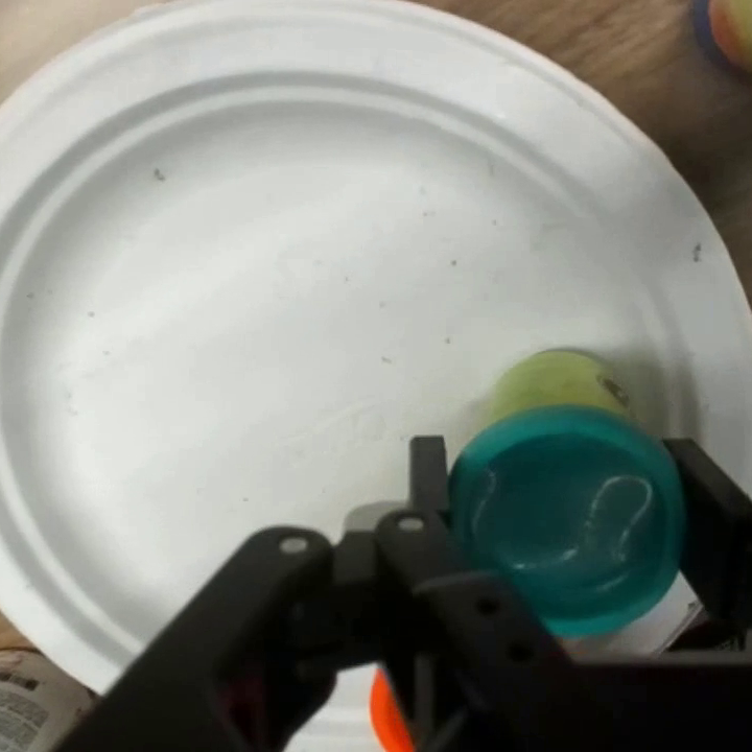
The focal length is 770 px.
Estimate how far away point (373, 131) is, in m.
0.174
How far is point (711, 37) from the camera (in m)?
0.166
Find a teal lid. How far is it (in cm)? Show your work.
Pixel: (567, 515)
Opposite edges: (483, 430), (666, 589)
Apparent size = √((666 - 483)² + (589 - 430)²) = 242 px
Physical size ≈ 4.9 cm
Depth = focal length · physical size / apparent size = 770 · 4.9 / 242 = 15.6 cm
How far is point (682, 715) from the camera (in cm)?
8.7
